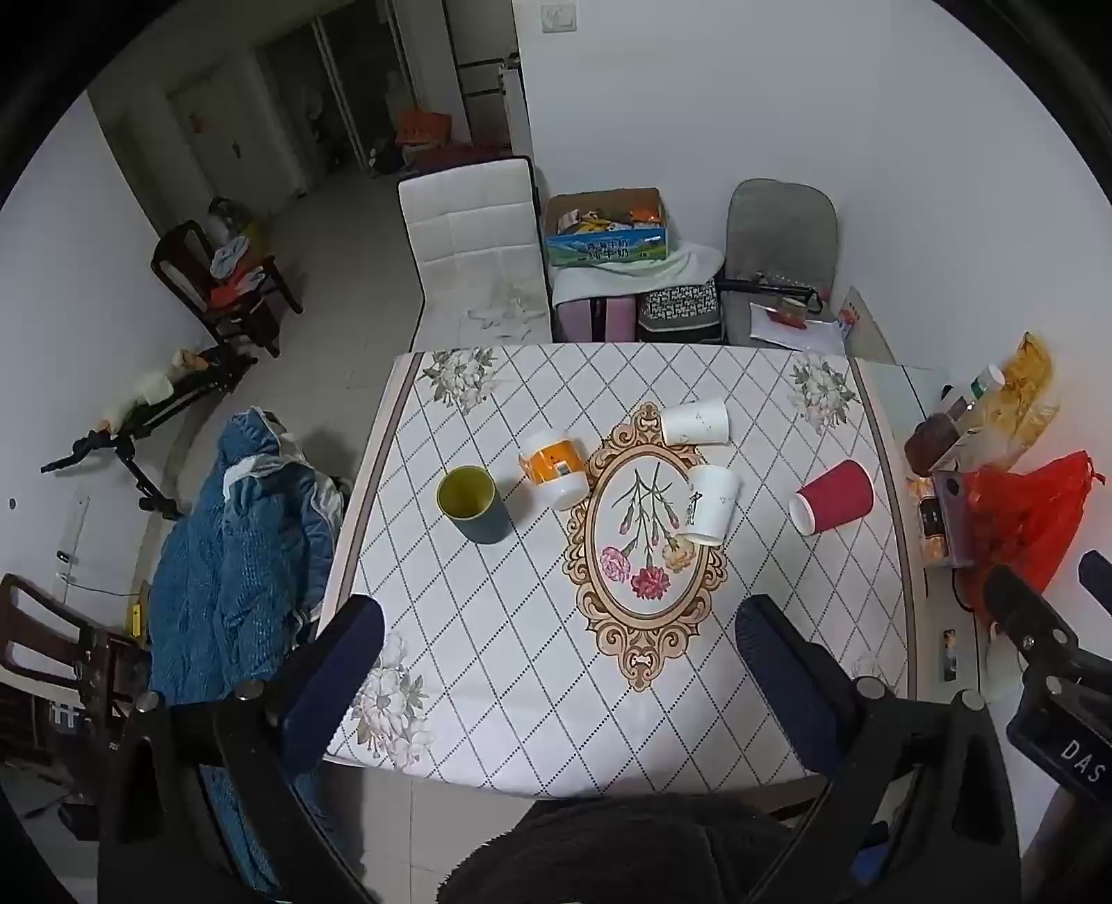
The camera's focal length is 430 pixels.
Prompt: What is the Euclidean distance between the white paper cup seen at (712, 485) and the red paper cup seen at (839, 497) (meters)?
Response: about 0.181 m

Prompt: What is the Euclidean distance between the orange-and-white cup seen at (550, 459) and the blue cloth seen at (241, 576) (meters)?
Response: about 0.826 m

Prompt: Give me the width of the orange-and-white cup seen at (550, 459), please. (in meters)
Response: about 0.068 m

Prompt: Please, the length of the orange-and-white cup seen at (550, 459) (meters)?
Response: about 0.103 m

